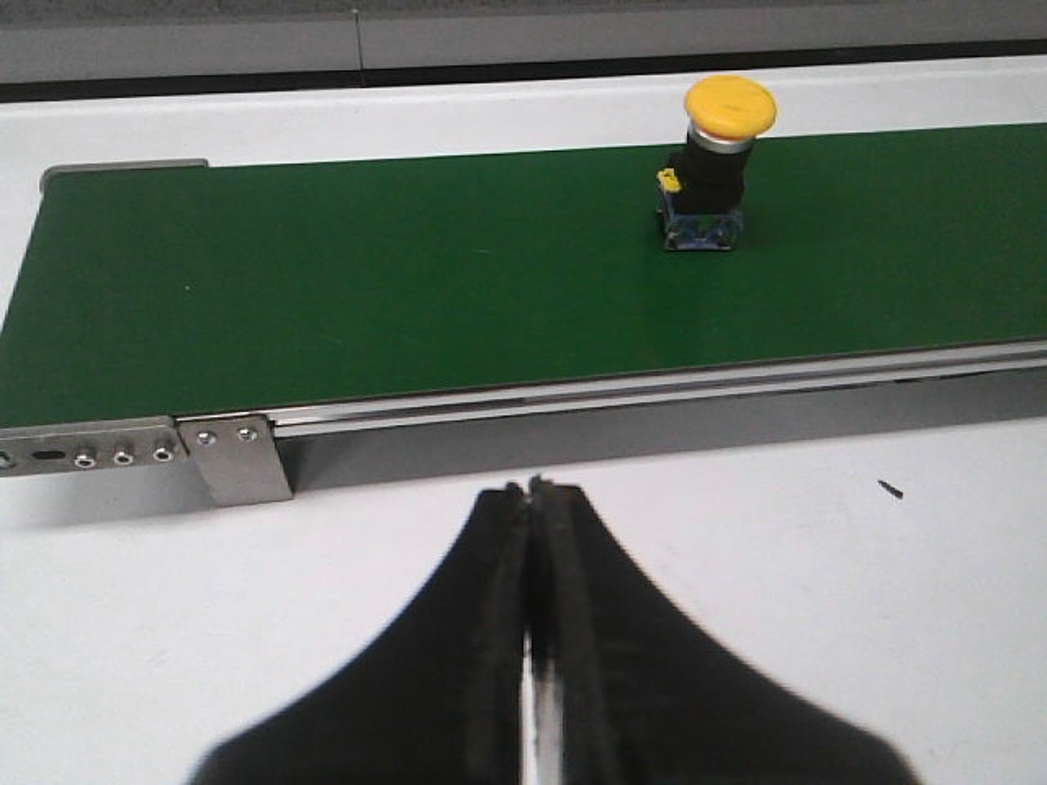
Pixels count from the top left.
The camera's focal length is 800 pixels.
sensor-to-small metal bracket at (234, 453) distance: 0.335 m
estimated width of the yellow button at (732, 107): 0.038 m
